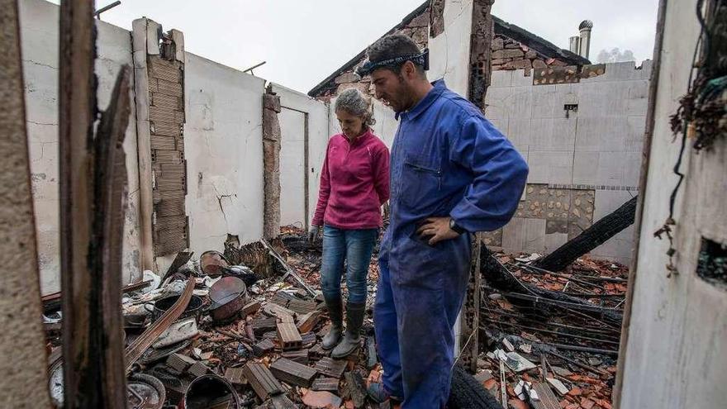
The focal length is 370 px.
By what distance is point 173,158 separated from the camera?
4441mm

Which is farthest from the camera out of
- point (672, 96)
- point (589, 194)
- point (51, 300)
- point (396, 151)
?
point (589, 194)

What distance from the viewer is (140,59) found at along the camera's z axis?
4.05m

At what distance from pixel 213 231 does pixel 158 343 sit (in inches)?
91.1

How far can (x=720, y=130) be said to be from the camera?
103 cm

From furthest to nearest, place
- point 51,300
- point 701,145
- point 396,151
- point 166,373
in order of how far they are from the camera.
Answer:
point 51,300, point 166,373, point 396,151, point 701,145

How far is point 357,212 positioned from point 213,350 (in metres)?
1.77

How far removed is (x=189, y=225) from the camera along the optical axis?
4.78 metres

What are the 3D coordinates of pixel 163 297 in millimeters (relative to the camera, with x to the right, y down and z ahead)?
(-1953, 914, 3615)

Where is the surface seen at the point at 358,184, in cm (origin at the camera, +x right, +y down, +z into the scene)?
(-4, -16, 299)

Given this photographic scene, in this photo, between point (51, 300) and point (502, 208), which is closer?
point (502, 208)

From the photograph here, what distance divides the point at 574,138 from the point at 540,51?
7.06ft

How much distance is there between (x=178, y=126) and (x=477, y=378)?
13.8 ft

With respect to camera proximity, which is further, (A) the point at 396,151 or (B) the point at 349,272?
(B) the point at 349,272

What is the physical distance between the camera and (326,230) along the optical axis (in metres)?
3.07

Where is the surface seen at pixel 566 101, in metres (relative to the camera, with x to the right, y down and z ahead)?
(3.74, -1.90, 6.81)

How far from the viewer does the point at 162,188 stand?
4.32 m

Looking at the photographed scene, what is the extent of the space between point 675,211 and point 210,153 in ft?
16.3

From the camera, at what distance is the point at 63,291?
1.71 feet

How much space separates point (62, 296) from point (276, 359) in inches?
114

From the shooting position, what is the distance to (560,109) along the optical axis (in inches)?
270

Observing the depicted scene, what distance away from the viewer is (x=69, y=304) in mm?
517

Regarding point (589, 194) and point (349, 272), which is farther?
point (589, 194)
